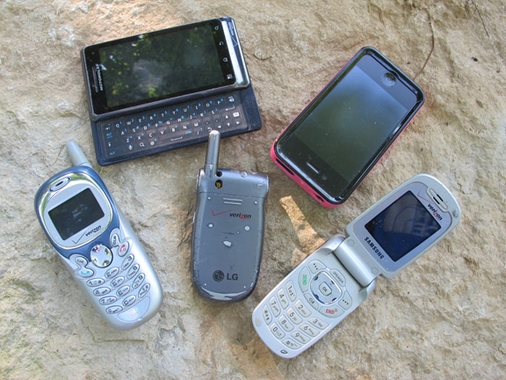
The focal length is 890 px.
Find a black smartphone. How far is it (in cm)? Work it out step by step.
Location: (168, 89)
Endpoints: (90, 108), (247, 69)
Apparent size = sqrt((247 - 90)^2 + (108 - 69)^2) = 162 px
True size: about 11.5 cm
Distance from the camera = focal length * true size / apparent size = 890 * 11.5 / 162 = 63.2 cm
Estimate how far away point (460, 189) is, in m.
0.64
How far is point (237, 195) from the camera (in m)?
0.61
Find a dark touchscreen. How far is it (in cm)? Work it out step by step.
Location: (159, 66)
Endpoints: (90, 80), (227, 52)
Apparent size = sqrt((227 - 90)^2 + (80 - 52)^2) = 140 px
True size: about 10.0 cm
Distance from the camera = focal length * true size / apparent size = 890 * 10.0 / 140 = 63.6 cm
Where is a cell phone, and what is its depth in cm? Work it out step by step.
Location: (354, 264)
Endpoints: (263, 339), (447, 190)
Apparent size = sqrt((447 - 263)^2 + (339 - 190)^2) = 237 px
True size: about 16.3 cm
Distance from the camera = focal length * true size / apparent size = 890 * 16.3 / 237 = 61.2 cm
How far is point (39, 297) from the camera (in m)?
0.61
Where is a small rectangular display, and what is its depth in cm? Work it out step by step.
Location: (402, 226)
Endpoints: (376, 241), (428, 211)
Apparent size = sqrt((428 - 376)^2 + (241 - 211)^2) = 60 px
True size: about 4.1 cm
Distance from the camera = focal length * true size / apparent size = 890 * 4.1 / 60 = 60.8 cm
